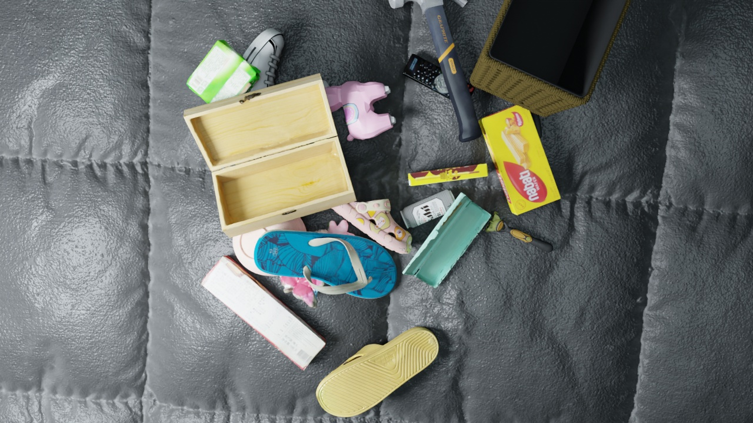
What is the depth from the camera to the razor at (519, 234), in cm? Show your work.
Edge pixels: (489, 219), (550, 251)
Physical size parallel to the image plane ≈ 13.7 cm
Size in the image = √((550 − 489)² + (251 − 219)²) = 69 px
Focal length ≈ 540 px
Depth = focal length × physical size / size in the image = 540 × 13.7 / 69 = 107.2 cm
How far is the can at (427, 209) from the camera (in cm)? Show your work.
Edge pixels: (403, 220), (454, 198)
Physical size parallel to the image plane ≈ 11.0 cm
Size in the image = √((454 − 403)² + (220 − 198)²) = 56 px
Depth = focal length × physical size / size in the image = 540 × 11.0 / 56 = 106.1 cm
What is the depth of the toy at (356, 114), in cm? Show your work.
Edge pixels: (325, 90), (390, 90)
Physical size parallel to the image plane ≈ 12.5 cm
Size in the image = 390 − 325 = 65 px
Depth = focal length × physical size / size in the image = 540 × 12.5 / 65 = 103.8 cm
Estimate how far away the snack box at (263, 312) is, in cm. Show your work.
Edge pixels: (212, 268), (315, 356)
Physical size parallel to the image plane ≈ 27.5 cm
Size in the image = √((315 − 212)² + (356 − 268)²) = 135 px
Depth = focal length × physical size / size in the image = 540 × 27.5 / 135 = 110.0 cm
